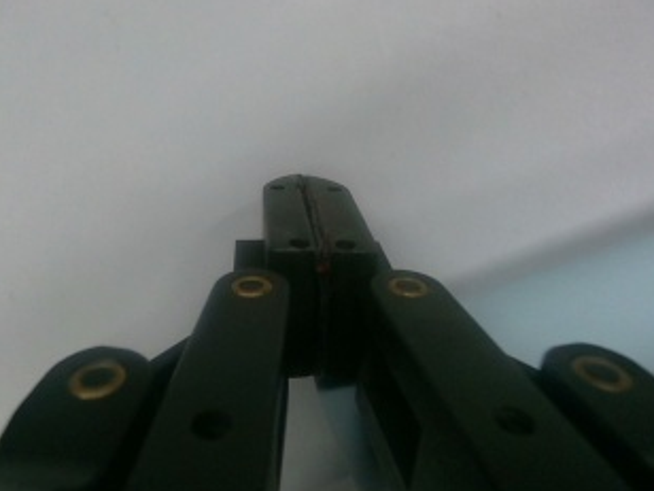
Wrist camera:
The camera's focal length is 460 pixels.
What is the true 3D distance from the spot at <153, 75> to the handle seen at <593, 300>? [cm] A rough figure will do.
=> About 13 cm.
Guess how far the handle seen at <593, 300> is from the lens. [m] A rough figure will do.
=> Estimated at 0.11 m.
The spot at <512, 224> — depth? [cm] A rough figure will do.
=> 11 cm.
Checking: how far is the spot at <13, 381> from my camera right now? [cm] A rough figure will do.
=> Maybe 11 cm.
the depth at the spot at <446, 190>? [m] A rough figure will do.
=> The depth is 0.11 m.
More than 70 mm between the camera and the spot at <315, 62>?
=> yes
